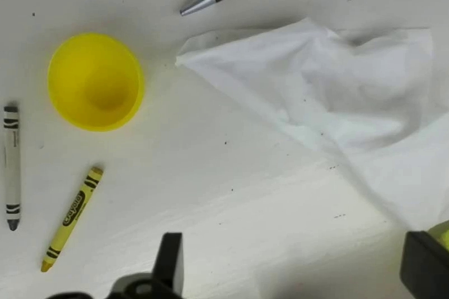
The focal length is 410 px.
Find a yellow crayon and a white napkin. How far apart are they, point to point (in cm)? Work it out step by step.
Yellow crayon: pixel (94, 177), depth: about 29.4 cm
White napkin: pixel (338, 89), depth: about 29.9 cm
Offset in the image plane: about 18.7 cm
Depth offset = 29.9 - 29.4 = 0.5 cm
Straight-line distance = sqrt(offset in the image plane^2 + depth offset^2) = sqrt(18.7^2 + 0.5^2) = 18.7 cm
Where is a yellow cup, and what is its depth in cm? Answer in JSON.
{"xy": [96, 82], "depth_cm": 28.6}
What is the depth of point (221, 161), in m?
0.304
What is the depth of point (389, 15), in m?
0.292
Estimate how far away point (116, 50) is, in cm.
25.9
